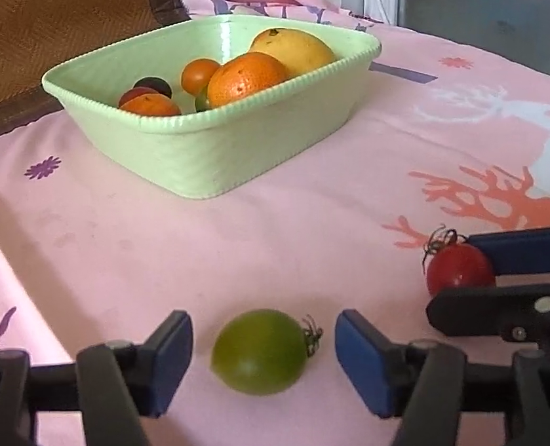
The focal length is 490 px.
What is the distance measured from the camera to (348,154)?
277 millimetres

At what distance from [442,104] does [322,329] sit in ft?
0.721

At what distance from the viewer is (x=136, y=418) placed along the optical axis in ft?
0.245

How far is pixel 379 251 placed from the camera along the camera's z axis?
212 mm

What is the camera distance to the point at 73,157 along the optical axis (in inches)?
11.67

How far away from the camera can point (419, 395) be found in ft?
0.269

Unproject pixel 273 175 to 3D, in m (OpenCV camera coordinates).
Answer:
(-0.001, -0.026, 0.263)

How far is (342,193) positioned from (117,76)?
0.191m

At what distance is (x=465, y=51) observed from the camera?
1.416 ft

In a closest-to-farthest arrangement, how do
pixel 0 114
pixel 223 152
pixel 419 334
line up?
pixel 419 334 → pixel 223 152 → pixel 0 114

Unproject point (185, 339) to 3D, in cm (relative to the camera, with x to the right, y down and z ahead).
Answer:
(-2.6, 3.4, 13.7)

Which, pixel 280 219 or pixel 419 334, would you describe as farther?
pixel 280 219

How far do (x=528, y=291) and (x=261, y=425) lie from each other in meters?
0.095

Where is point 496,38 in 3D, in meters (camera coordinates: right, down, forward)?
(0.266, -0.219, 0.515)

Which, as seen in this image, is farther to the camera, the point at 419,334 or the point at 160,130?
the point at 160,130

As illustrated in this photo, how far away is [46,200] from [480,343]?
232 mm

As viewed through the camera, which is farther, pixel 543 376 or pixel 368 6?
pixel 368 6

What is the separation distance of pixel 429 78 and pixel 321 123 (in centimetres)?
14.7

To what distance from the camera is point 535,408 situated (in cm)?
7.2

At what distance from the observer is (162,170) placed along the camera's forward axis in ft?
0.784

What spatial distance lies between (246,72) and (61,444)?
17.9 cm

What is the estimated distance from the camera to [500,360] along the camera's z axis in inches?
6.35

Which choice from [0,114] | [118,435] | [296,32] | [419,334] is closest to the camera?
[118,435]
